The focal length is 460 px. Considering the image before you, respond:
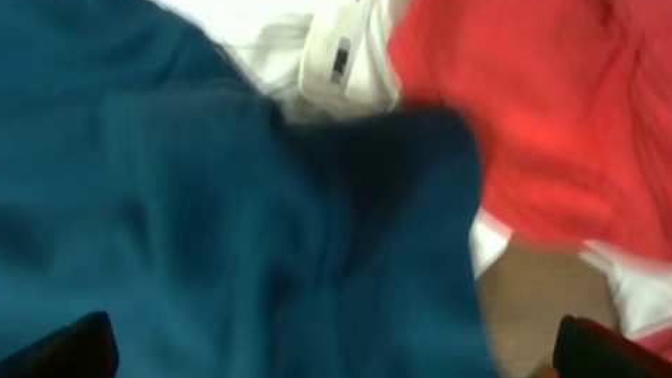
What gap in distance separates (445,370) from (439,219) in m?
0.06

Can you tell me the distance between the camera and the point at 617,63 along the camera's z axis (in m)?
0.17

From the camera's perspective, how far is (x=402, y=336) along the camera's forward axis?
0.19 m

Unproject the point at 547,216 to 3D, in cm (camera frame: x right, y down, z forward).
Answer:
(8.2, 1.1, 17.7)

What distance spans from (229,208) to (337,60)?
0.07m

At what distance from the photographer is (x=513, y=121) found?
171 millimetres

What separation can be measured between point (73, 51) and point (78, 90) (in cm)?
1.7

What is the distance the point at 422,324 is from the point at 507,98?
0.311ft

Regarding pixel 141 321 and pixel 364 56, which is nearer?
pixel 364 56

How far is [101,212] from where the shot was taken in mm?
206

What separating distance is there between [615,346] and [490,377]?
0.402 ft

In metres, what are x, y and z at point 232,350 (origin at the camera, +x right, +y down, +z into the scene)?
(-0.042, 0.066, 0.193)

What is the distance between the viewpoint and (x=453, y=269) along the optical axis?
185 millimetres

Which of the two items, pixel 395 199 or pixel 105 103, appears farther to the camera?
pixel 105 103

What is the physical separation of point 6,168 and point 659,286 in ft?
0.93

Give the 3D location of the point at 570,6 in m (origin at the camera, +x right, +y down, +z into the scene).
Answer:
(0.089, -0.069, 0.168)

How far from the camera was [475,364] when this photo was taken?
188mm

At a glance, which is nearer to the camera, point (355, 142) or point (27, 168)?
point (355, 142)

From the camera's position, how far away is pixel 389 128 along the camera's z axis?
17.9 centimetres

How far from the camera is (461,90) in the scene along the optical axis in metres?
0.17

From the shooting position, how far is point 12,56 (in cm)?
20.7
